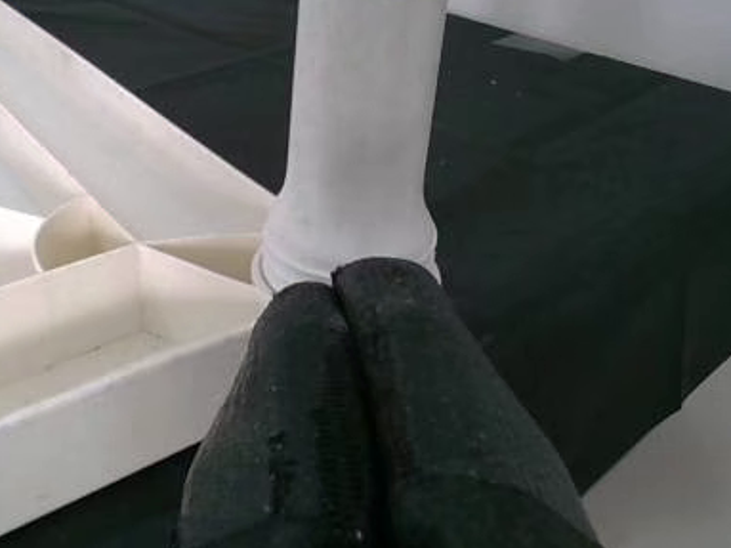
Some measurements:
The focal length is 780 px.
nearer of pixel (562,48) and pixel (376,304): pixel (376,304)
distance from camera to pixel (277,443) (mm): 66
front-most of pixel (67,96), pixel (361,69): pixel (361,69)
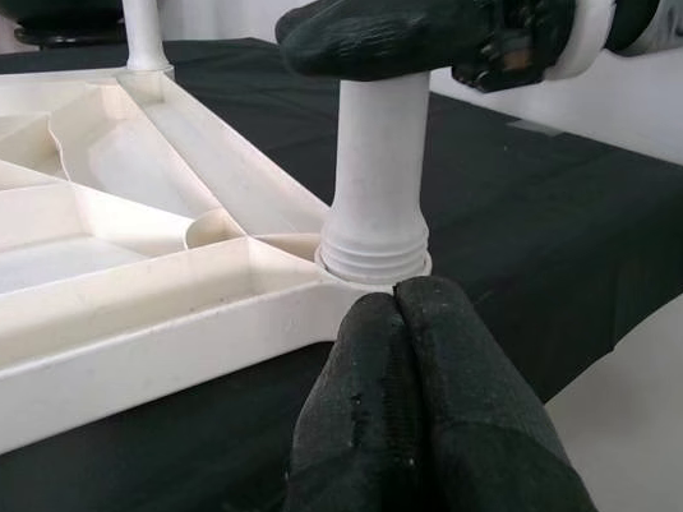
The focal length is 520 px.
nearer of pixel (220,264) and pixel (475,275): pixel (220,264)
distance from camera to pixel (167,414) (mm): 222
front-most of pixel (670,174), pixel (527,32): pixel (527,32)
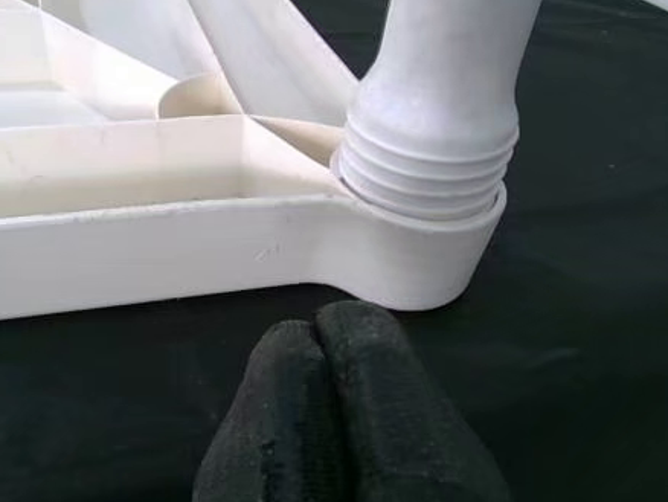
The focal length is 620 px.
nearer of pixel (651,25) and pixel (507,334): pixel (507,334)
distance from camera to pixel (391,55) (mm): 163
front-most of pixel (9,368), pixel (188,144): pixel (9,368)
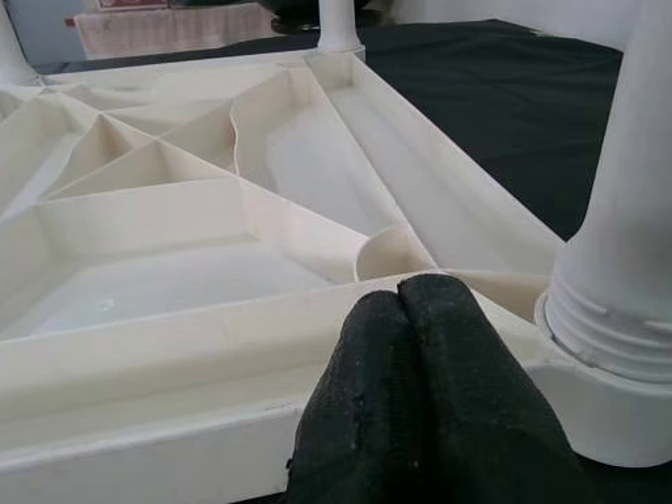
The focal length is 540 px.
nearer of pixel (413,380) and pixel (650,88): pixel (413,380)
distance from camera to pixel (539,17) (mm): 780
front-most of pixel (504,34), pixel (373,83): pixel (373,83)
